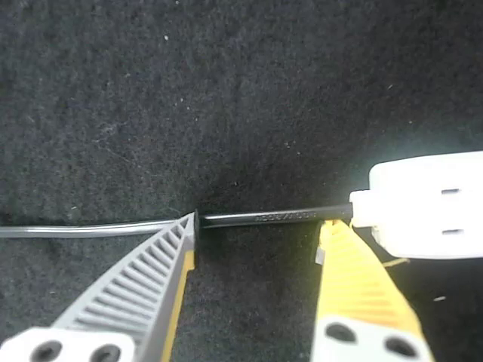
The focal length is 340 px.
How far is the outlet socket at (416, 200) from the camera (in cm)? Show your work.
True span ≈ 2.9 cm
Opposite edges: (416, 157), (416, 258)
Apparent span = 258 − 157 = 101 px
Distance = focal length × true span / apparent span = 340 × 2.9 / 101 = 9.8 cm
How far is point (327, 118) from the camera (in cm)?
11.5
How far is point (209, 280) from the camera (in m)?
0.126
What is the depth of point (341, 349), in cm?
6.7
